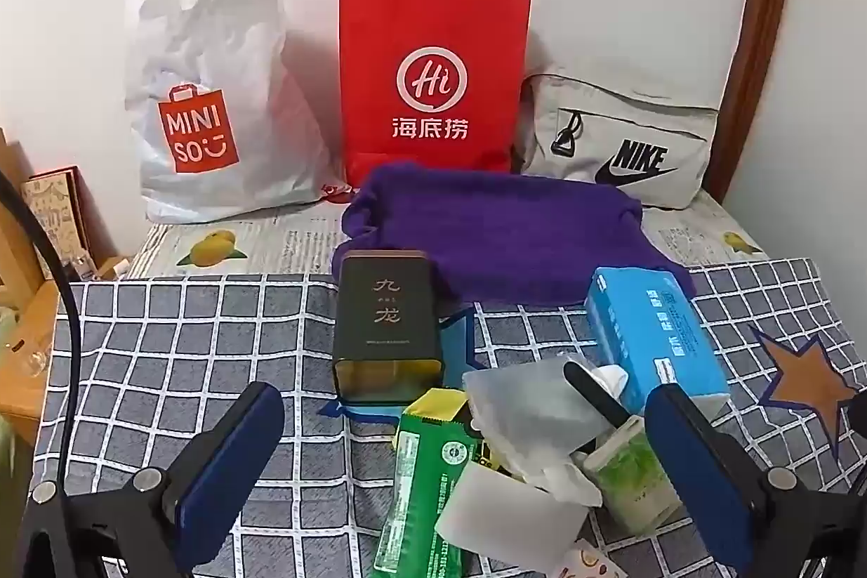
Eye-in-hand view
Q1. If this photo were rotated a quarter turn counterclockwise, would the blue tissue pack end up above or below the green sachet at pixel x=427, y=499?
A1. above

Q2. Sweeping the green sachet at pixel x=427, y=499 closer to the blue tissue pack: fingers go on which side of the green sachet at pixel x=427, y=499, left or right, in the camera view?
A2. left

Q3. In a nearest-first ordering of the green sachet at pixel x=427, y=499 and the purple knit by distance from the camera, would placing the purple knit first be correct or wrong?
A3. wrong

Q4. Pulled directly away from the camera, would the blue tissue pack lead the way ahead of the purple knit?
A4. no

